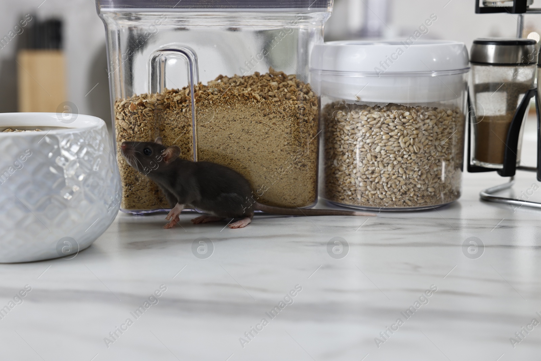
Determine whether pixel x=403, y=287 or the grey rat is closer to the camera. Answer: Pixel x=403, y=287
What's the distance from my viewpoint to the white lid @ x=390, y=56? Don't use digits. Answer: Sixty-three centimetres
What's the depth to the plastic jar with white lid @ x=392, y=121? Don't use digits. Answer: Sixty-four centimetres
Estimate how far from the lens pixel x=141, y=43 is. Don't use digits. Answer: Sixty-four centimetres
